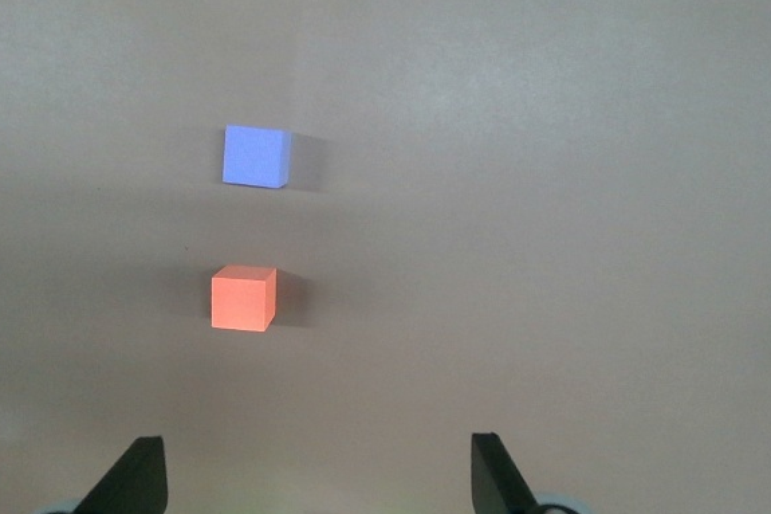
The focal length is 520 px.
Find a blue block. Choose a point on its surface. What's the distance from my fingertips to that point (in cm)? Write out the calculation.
Where the fingertips would meet: at (319, 443), depth ~ 16.4 cm
Blue block: at (256, 152), depth ~ 54.9 cm
Ahead = object depth - fingertip depth = 54.9 - 16.4 = 38.5 cm
Right of the fingertips ~ -9.1 cm
Down from the fingertips ~ -16.8 cm
Total distance = sqrt(ahead**2 + right**2 + down**2) = sqrt(38.5**2 + (-9.1)**2 + (-16.8)**2) = 43.0 cm
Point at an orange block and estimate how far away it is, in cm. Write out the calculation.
Pixel: (244, 289)
Edge pixels: (242, 329), (245, 266)
Apparent span = sqrt((245 - 242)**2 + (329 - 266)**2) = 63 px
Real span ~ 7.4 cm
Distance = focal length * real span / apparent span = 520 * 7.4 / 63 = 61.1 cm
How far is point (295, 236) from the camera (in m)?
0.63
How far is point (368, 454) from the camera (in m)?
0.69
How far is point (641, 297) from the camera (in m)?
0.61
